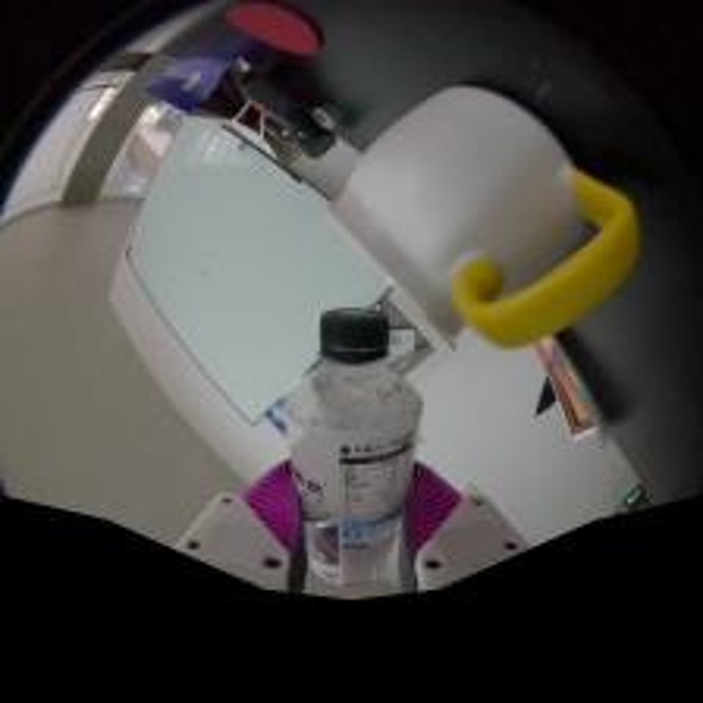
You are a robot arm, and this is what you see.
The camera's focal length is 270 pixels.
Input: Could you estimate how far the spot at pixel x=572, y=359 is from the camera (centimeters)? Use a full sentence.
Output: From where the picture was taken, the spot at pixel x=572, y=359 is about 20.5 cm away.
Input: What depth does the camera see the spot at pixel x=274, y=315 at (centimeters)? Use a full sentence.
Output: Measured from the camera, the spot at pixel x=274, y=315 is 85.7 cm away.
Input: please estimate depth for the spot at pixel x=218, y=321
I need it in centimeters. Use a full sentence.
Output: Looking through the camera, the spot at pixel x=218, y=321 is about 95.5 cm away.
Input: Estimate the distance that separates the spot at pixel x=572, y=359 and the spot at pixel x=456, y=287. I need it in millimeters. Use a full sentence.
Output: The distance of the spot at pixel x=572, y=359 from the spot at pixel x=456, y=287 is about 238 mm.
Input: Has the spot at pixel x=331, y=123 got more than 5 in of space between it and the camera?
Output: Yes
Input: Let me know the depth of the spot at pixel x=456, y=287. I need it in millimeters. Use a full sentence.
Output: The spot at pixel x=456, y=287 sits 67 mm from the camera.
